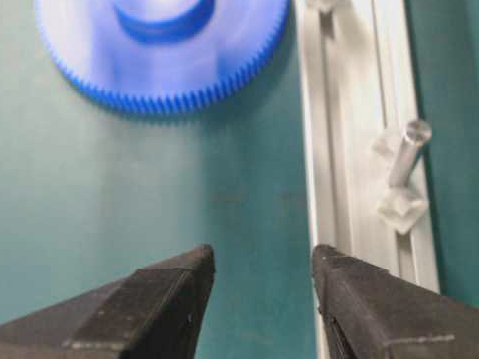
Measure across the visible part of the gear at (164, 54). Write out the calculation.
Physical size: about 13.1 cm
Edge pixels: (50, 54), (271, 54)
Size in pixels = 271 - 50 = 221 px
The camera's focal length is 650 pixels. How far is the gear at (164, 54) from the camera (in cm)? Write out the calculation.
Distance = focal length * physical size / size in pixels = 650 * 13.1 / 221 = 38.5 cm
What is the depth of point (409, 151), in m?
0.285
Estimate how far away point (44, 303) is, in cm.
33.4
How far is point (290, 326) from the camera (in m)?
0.329
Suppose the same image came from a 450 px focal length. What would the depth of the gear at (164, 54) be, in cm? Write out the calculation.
Distance = focal length * physical size / size in pixels = 450 * 13.1 / 221 = 26.7 cm
